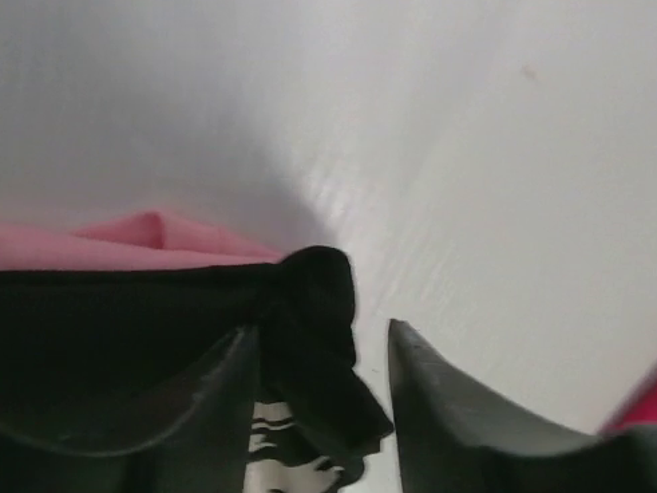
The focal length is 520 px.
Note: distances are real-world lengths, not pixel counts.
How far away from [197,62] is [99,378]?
0.085 meters

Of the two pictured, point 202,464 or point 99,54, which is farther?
point 99,54

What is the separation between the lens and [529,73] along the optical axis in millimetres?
155

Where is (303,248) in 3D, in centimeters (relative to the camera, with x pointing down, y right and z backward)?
(0.1, -0.8, -15.6)

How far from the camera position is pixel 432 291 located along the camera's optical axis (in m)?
0.176

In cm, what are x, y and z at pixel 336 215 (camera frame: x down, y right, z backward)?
(-0.9, 0.2, -15.4)

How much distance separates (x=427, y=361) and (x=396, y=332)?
0.80 inches

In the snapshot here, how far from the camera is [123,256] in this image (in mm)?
139

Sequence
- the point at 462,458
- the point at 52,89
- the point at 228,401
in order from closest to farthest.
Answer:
1. the point at 462,458
2. the point at 228,401
3. the point at 52,89

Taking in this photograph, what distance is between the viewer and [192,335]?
13.9 centimetres

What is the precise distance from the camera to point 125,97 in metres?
0.127

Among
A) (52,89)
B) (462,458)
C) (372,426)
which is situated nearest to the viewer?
(462,458)

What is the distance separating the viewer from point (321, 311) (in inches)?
5.83

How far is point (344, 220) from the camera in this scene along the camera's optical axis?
15.6 cm

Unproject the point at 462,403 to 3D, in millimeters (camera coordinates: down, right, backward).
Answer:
(26, 22, -84)

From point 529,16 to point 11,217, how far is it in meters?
0.150

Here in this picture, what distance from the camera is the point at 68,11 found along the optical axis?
0.384 feet

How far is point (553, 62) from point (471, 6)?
33 millimetres

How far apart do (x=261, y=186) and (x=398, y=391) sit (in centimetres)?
6.8

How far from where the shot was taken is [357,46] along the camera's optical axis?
138 millimetres

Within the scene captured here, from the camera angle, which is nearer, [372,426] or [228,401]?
[228,401]

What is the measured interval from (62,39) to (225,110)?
0.040 meters

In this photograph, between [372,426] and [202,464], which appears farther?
[372,426]
